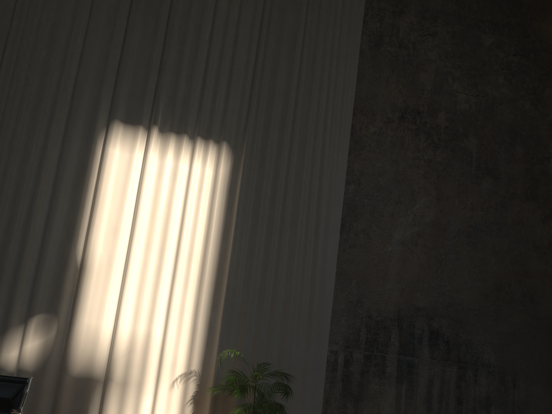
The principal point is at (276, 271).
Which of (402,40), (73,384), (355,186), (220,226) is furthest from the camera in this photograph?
(402,40)

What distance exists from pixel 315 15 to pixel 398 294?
15.3 ft

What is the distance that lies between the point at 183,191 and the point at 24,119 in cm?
237

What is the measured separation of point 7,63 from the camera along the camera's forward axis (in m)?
6.64

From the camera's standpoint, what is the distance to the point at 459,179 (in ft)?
25.9

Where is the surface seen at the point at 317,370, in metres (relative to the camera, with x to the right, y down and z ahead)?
(0.60, 1.45, 6.91)

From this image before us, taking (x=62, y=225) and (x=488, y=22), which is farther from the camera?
(x=488, y=22)

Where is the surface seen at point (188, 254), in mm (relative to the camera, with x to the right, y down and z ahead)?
(-1252, -241, 6772)

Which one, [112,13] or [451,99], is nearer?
[112,13]

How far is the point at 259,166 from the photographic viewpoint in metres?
7.15

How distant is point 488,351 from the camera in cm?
757

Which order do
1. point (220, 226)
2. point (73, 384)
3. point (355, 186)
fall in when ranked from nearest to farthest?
point (73, 384), point (220, 226), point (355, 186)

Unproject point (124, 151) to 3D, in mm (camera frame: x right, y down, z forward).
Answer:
(-2174, -1723, 6812)

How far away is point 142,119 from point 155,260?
2066 millimetres

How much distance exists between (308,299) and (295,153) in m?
2.26

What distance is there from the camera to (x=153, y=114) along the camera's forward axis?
6902 millimetres

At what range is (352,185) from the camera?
7536mm

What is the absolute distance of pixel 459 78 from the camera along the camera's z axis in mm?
8146

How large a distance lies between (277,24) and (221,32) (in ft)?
2.99

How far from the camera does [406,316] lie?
7.40 meters

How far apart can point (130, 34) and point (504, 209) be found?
6561 mm

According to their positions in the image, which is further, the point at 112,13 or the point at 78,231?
the point at 112,13

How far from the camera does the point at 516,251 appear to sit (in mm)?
7900
